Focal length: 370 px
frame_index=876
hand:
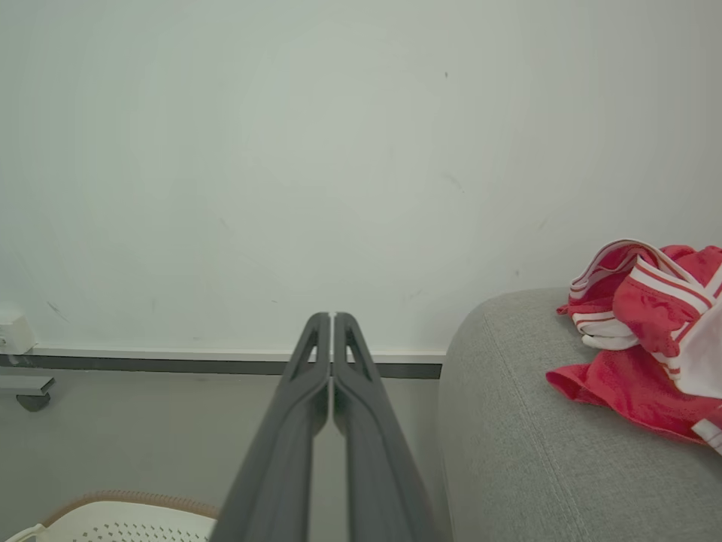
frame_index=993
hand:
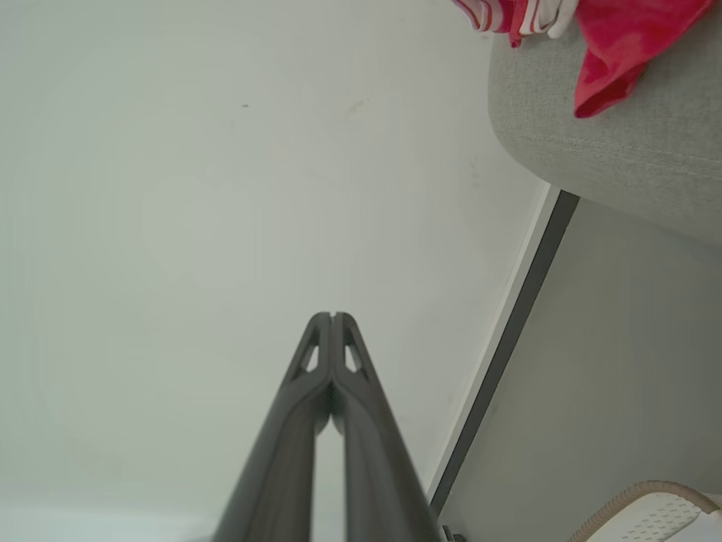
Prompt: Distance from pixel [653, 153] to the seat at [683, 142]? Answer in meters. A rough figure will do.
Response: 0.02 m.

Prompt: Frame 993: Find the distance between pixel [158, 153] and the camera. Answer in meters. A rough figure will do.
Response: 0.57 m.

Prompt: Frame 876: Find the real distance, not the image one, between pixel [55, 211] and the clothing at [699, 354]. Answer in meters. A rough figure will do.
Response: 0.99 m.

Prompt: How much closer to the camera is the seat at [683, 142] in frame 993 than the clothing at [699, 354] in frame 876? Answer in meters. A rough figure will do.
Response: 0.07 m.

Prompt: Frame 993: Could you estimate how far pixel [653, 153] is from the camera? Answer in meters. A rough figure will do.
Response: 0.20 m.

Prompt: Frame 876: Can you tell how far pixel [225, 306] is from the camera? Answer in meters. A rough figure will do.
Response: 0.78 m.

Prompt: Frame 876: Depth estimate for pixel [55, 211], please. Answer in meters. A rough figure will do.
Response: 0.71 m.

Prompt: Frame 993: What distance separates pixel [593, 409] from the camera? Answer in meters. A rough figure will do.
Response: 0.60 m.

